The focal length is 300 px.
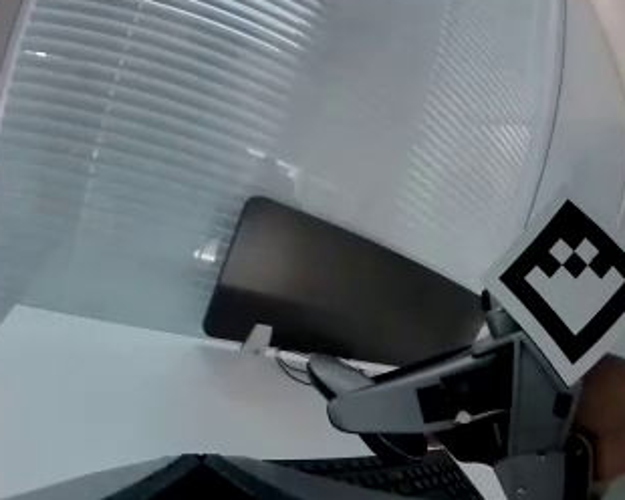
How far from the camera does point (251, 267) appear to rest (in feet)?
1.526

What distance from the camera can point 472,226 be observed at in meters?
0.799

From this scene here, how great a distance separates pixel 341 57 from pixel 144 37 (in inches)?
12.59

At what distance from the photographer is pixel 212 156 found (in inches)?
17.38

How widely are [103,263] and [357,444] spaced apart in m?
0.457

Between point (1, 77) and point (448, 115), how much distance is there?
80.1cm

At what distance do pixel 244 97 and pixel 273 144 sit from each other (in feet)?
0.273

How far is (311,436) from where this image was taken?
1.163 feet

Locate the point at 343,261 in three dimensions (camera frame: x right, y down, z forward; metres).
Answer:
(0.055, 0.019, 0.555)

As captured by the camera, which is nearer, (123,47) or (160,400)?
(160,400)

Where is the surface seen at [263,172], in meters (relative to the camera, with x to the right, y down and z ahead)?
(-0.074, -0.125, 0.489)

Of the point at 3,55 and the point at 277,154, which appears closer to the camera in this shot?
the point at 3,55

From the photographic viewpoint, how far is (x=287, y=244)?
19.18 inches

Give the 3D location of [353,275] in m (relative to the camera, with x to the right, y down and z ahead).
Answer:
(0.075, 0.045, 0.577)

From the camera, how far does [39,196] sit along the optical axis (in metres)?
0.316

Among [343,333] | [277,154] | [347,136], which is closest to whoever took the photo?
[277,154]

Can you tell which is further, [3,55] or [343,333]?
[343,333]

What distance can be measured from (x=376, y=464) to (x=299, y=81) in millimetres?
554

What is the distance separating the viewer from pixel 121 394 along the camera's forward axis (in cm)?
26.1

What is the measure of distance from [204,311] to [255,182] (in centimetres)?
22.7

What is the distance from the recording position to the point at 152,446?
0.217 m

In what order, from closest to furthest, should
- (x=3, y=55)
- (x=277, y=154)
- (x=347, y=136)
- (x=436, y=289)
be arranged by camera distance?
1. (x=3, y=55)
2. (x=277, y=154)
3. (x=347, y=136)
4. (x=436, y=289)

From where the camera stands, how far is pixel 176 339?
0.434 m
